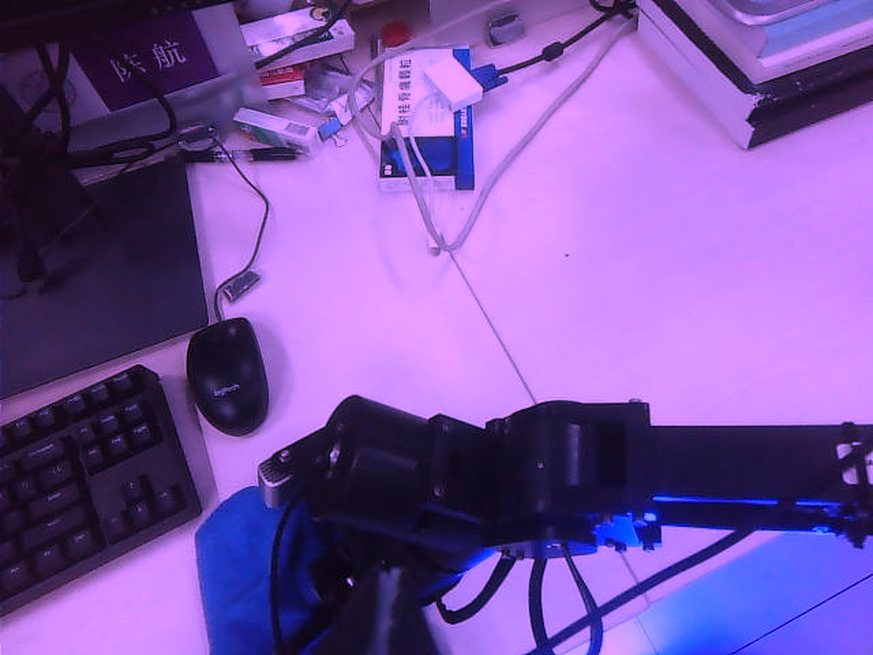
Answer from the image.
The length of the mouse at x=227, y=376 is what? ~106 millimeters.
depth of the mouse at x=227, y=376 ~516 millimeters.
